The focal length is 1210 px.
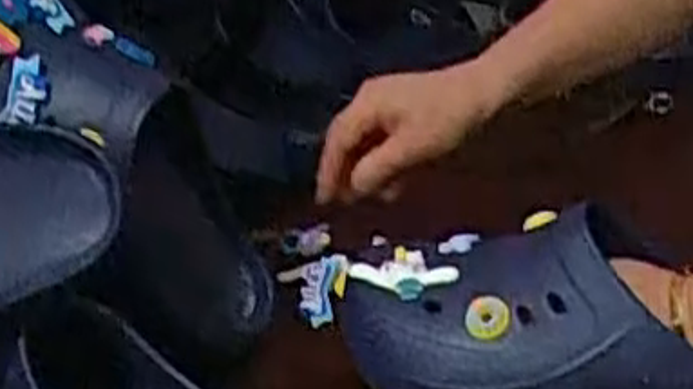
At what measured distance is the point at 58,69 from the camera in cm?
72.7

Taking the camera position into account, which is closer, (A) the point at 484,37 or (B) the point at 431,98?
(B) the point at 431,98

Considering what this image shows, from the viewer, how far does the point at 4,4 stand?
2.374ft

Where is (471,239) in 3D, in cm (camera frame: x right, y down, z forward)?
(7.6, 2.7, 73.1)

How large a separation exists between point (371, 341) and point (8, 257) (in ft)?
0.69

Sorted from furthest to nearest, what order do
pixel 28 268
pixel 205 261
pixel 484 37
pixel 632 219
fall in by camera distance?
1. pixel 484 37
2. pixel 632 219
3. pixel 205 261
4. pixel 28 268

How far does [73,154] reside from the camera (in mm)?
662

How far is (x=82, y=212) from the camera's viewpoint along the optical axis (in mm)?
669

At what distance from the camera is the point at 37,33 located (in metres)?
0.73

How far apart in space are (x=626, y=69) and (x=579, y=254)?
0.27 m

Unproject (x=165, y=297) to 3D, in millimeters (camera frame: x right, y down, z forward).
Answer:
(-112, 64, 759)

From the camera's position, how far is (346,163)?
85.6 cm

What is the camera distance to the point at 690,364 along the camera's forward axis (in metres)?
0.64

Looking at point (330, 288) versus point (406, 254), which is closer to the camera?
point (406, 254)

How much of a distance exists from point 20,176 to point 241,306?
0.604 ft

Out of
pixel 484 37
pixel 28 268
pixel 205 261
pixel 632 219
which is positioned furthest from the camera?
pixel 484 37

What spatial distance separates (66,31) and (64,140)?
0.10m

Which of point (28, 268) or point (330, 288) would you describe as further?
point (330, 288)

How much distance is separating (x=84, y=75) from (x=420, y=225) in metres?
0.29

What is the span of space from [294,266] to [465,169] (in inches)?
5.54

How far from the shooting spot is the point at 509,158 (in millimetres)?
868

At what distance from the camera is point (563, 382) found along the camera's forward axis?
0.65m

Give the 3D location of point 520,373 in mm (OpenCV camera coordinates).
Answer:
(95, 98, 662)
